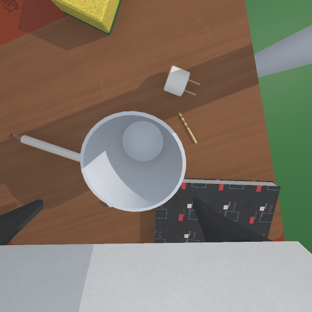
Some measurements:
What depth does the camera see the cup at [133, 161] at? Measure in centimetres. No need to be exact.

about 25 centimeters

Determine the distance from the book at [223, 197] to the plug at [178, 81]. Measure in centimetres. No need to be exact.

about 17 centimeters

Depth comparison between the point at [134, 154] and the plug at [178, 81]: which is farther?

the point at [134, 154]

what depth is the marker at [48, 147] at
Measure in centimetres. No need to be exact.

about 24 centimeters

